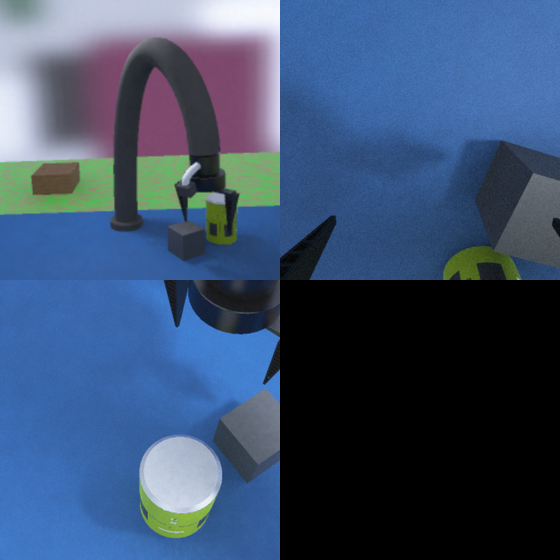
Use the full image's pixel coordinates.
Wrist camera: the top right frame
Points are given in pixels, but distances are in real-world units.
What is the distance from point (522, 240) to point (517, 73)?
0.12m

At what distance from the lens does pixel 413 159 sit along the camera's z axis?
0.20 meters

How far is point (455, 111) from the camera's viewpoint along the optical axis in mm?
188

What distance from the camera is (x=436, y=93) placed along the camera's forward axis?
18.3cm

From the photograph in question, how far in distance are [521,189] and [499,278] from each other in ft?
0.31

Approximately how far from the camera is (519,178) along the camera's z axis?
0.15 m

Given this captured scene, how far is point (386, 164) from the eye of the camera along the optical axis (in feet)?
0.67

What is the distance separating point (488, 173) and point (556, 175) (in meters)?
0.06

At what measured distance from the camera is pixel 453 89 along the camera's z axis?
0.597ft

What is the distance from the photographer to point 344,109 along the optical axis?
189mm

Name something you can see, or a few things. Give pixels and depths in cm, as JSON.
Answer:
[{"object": "block", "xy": [533, 202], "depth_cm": 14.3}]

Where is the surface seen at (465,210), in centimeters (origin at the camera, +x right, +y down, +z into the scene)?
(4.3, 6.6, 21.7)

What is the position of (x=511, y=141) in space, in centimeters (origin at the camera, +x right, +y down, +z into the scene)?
(7.7, 0.2, 19.5)

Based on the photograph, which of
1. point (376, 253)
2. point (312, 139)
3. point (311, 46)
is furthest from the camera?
point (376, 253)

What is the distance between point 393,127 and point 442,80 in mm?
55

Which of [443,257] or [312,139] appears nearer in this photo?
[312,139]

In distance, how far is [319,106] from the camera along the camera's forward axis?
18.9 centimetres
